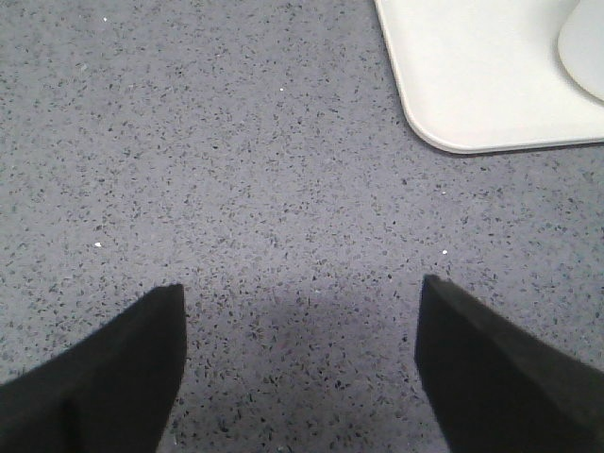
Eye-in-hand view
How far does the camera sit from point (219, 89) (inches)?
Around 11.8 in
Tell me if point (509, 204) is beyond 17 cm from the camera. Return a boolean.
True
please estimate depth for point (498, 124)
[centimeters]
Around 29.5 cm
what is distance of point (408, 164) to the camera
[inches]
Around 11.0 in
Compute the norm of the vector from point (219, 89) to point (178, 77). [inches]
Around 1.1 in
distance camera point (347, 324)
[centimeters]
Around 23.6 cm
